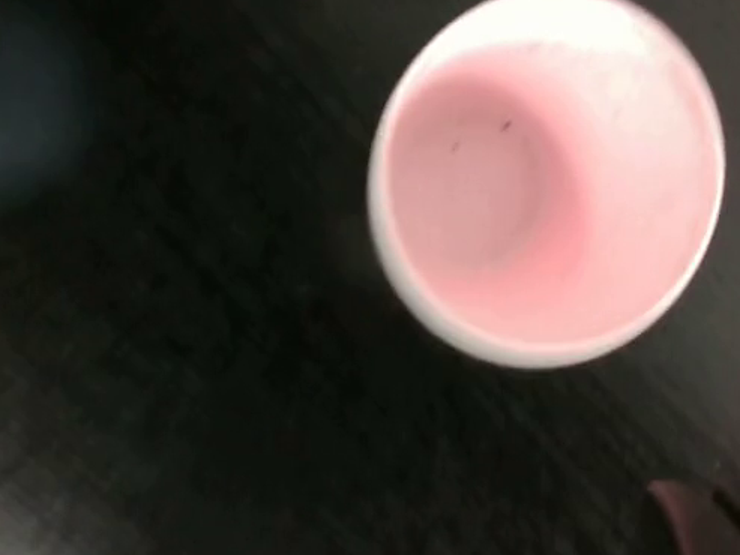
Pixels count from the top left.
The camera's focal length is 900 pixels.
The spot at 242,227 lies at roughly 0.271 meters from the camera.
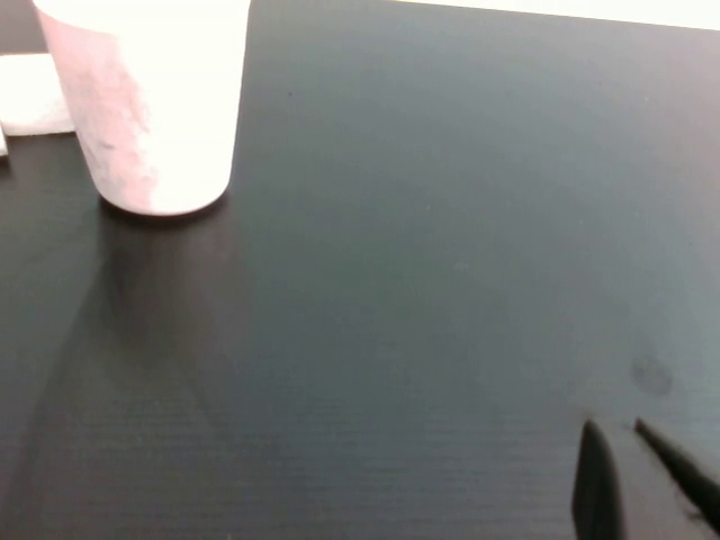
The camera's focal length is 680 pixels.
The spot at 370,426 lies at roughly 0.193 meters from the camera.
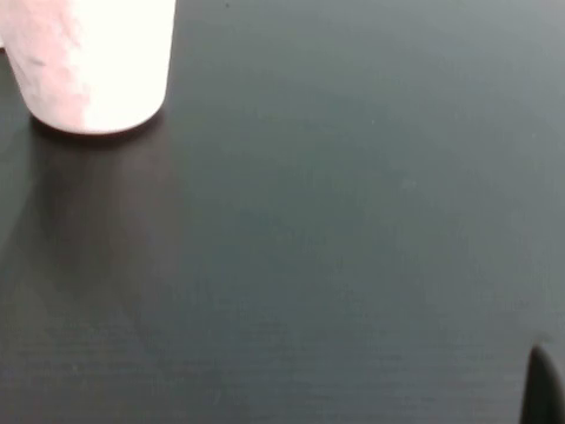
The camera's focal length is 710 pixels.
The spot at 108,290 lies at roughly 0.205 meters from the camera.
